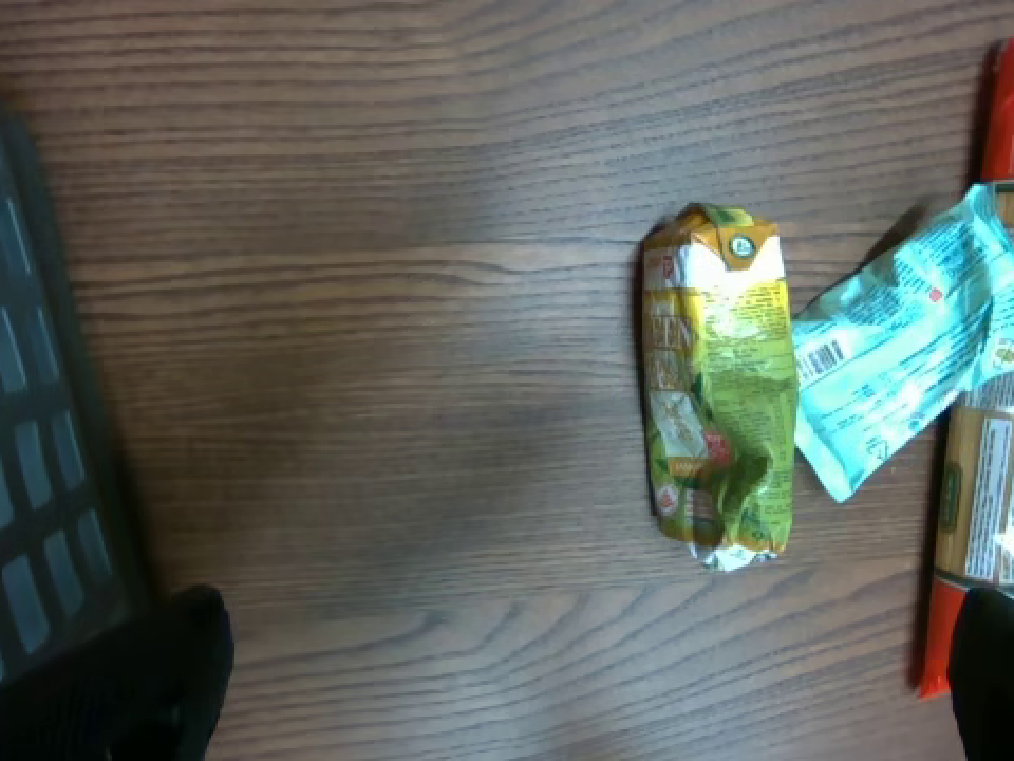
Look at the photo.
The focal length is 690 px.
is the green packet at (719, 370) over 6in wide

no

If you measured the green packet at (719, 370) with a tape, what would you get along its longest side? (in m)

0.144

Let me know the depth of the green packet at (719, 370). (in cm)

25.9

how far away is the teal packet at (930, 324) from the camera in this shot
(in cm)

29.6

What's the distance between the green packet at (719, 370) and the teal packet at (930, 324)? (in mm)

108

